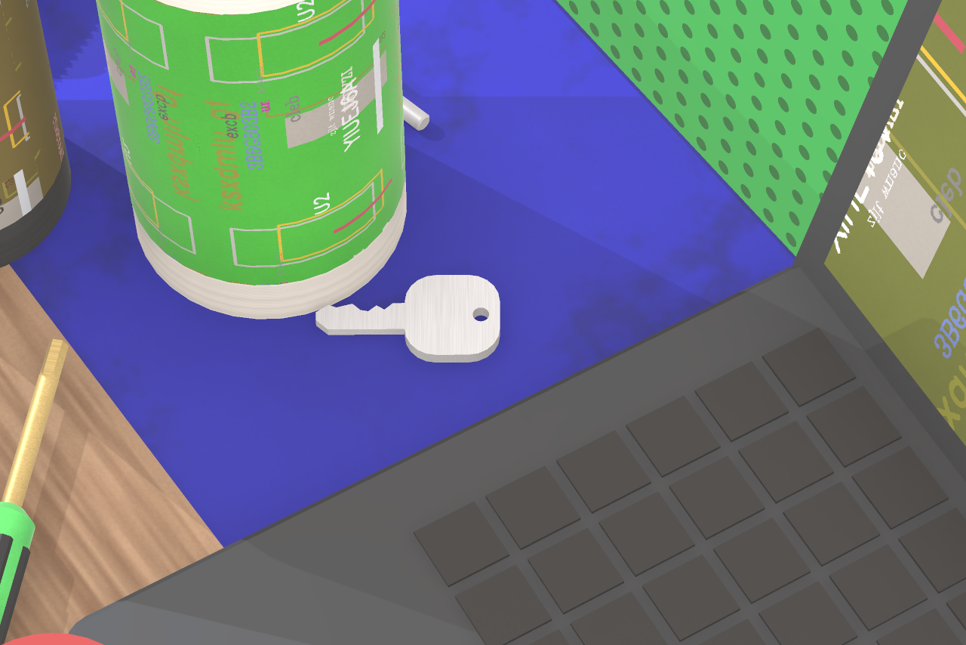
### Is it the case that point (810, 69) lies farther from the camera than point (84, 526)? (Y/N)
Y

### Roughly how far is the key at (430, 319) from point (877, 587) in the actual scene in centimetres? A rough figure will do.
Approximately 13cm

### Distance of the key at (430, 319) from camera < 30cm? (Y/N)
N

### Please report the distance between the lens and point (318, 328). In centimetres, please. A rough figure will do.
Approximately 72cm

